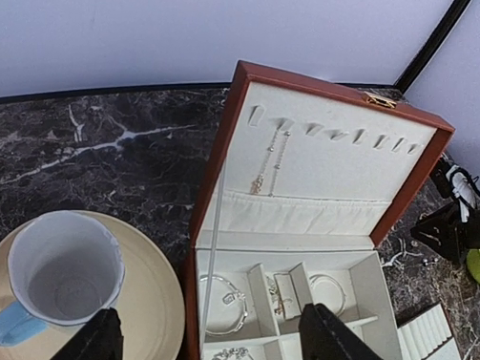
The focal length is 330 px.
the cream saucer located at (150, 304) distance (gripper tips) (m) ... 0.23
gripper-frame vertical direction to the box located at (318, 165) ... down
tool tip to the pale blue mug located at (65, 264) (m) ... 0.21
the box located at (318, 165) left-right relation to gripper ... right
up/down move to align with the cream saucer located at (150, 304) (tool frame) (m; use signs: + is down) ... 0.17
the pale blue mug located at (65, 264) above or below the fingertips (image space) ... above
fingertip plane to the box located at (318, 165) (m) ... 0.19
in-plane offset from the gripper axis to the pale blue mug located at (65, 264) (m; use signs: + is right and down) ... (-0.13, 0.11)
